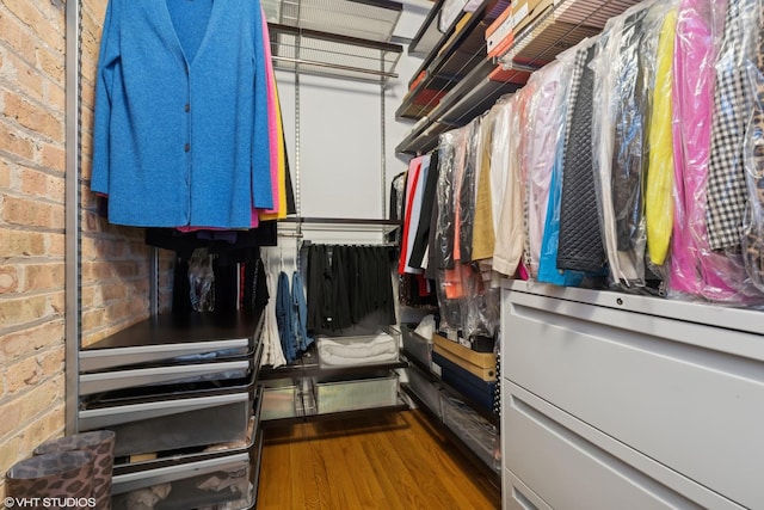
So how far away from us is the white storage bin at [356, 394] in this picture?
~226.6 centimeters.
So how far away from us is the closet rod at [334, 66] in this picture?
~237.6 centimeters.
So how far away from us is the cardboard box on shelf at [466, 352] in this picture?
~177.2 centimeters.
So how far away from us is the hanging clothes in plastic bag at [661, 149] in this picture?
~96.0 centimeters.
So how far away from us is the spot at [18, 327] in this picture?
~105.0 centimeters.
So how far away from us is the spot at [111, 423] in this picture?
~124.3 centimeters.
